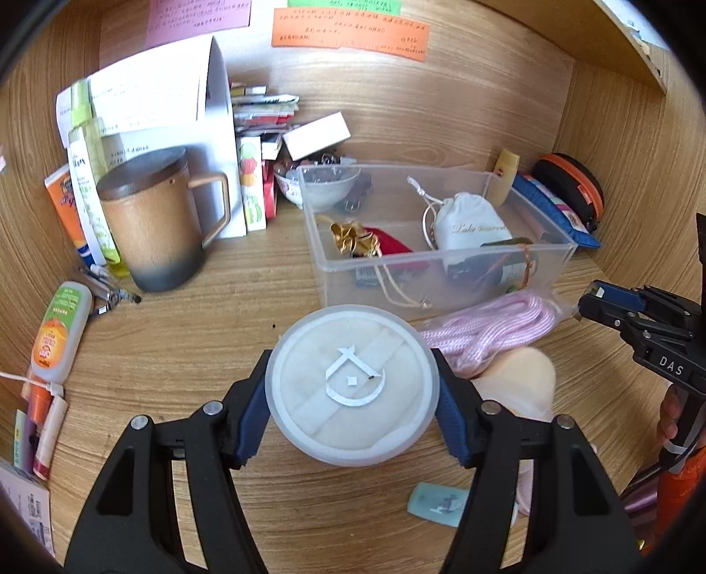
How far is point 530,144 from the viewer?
0.38m

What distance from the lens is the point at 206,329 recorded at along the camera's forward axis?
19.3 cm

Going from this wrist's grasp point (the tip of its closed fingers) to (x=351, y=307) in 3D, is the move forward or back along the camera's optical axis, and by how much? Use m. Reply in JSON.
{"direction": "back", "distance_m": 0.020}

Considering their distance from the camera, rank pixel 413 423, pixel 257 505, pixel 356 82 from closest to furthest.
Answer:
pixel 413 423 < pixel 257 505 < pixel 356 82

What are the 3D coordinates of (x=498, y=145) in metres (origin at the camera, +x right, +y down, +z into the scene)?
(0.259, -0.249, 0.384)

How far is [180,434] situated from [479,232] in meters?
0.29

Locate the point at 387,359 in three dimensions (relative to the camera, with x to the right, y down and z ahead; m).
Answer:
(0.013, 0.027, 0.098)

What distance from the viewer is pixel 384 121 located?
0.34 metres

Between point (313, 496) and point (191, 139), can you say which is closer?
point (313, 496)

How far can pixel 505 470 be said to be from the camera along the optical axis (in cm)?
4.7

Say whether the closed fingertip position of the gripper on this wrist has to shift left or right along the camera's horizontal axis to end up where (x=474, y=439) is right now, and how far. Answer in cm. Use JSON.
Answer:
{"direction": "right", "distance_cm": 3.6}

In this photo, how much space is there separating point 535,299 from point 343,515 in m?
0.20

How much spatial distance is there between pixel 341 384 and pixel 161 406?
14.7 cm

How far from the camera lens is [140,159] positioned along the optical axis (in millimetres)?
171

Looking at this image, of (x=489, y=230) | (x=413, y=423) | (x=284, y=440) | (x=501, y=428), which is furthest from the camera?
(x=489, y=230)

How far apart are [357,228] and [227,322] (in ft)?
0.44

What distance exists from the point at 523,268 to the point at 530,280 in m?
0.04

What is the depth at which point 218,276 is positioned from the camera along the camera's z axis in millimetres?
238

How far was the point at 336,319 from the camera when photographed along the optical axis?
107mm

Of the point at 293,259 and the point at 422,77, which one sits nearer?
the point at 293,259

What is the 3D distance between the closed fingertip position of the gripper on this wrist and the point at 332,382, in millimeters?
39

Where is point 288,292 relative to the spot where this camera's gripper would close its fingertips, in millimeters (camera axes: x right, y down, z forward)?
(-56, -29, 102)

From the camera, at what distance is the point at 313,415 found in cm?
8.4

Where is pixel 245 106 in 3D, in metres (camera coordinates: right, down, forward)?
(-0.108, -0.181, 0.215)

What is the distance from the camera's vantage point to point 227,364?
17.5cm

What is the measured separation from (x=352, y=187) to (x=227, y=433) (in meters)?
0.28

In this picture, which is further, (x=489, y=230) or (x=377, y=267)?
(x=489, y=230)
